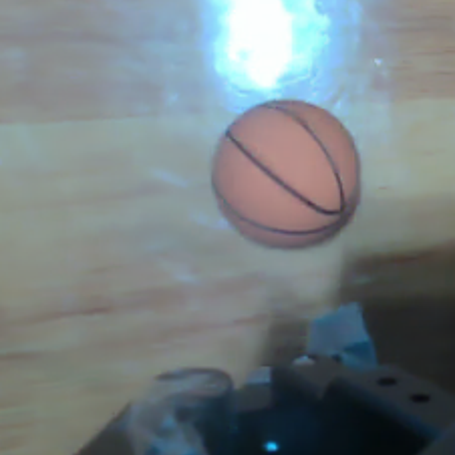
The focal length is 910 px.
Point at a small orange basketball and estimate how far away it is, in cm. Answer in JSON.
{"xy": [288, 166], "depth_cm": 40.1}
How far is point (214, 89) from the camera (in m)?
0.402
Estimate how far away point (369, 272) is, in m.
0.403
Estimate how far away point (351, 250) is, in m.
0.403
